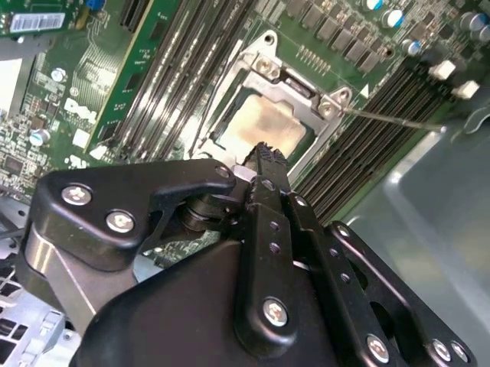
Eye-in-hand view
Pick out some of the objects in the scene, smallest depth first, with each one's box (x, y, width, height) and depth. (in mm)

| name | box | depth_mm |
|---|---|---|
| green RAM module | [88, 0, 93, 150] | 138 |
| green circuit motherboard | [0, 0, 490, 194] | 166 |

